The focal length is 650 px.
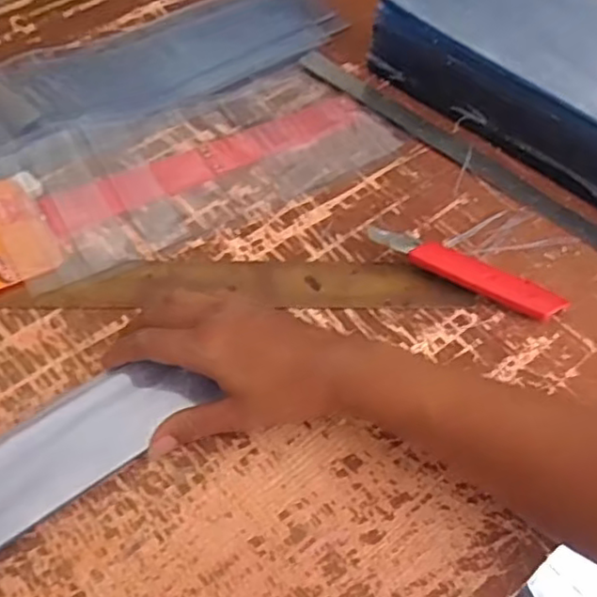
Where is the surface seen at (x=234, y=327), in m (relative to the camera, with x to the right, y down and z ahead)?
(-0.040, 0.021, 0.421)

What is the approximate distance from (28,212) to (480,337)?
383mm

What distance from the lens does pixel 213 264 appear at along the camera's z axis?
0.557m

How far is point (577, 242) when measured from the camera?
588mm

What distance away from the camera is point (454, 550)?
0.406 metres

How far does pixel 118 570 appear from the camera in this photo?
0.392m

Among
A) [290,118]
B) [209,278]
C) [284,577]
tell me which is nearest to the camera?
[284,577]

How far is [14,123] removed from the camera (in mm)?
624

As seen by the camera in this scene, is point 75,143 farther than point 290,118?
No

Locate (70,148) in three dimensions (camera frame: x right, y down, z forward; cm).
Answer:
(-19.3, -12.1, 60.8)

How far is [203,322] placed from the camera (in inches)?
16.76

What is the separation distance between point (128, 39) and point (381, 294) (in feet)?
1.311

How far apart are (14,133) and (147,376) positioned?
27.9cm

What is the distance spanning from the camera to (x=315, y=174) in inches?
24.86

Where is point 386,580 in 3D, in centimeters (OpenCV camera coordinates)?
(5.8, 18.2, 39.1)

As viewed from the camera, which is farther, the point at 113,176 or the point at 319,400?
the point at 113,176

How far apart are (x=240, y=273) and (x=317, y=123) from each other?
0.646 feet

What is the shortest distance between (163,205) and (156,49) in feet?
0.708

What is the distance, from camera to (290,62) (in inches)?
28.95

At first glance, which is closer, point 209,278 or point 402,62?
point 209,278

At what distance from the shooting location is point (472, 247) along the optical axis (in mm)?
579

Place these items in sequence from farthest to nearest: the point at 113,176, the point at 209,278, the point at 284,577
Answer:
the point at 113,176, the point at 209,278, the point at 284,577

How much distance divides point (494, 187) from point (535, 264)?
9.7 cm
